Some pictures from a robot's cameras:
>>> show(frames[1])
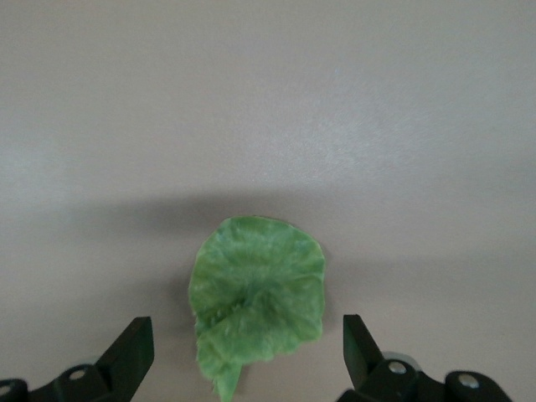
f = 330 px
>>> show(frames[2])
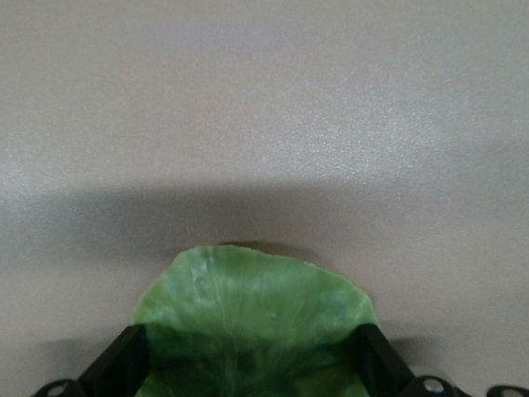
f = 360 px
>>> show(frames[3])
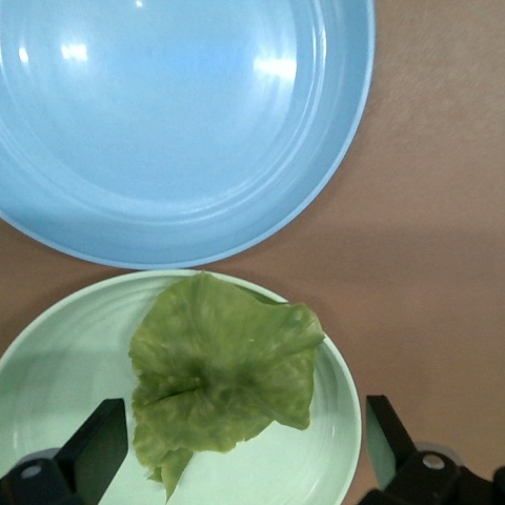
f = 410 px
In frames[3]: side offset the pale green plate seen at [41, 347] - 108 millimetres to the left.
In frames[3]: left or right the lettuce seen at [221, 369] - Left.
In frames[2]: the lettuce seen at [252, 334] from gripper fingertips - 38 millimetres.
